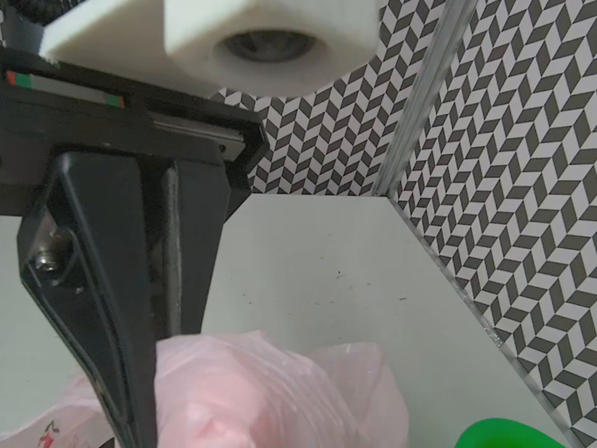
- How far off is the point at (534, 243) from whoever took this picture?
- ~61.3 cm
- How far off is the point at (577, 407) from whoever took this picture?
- ~54.9 cm
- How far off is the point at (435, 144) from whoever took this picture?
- ~78.0 cm
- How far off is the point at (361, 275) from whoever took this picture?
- ~68.2 cm
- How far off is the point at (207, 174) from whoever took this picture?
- ~13.8 cm
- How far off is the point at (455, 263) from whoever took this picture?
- ~72.9 cm
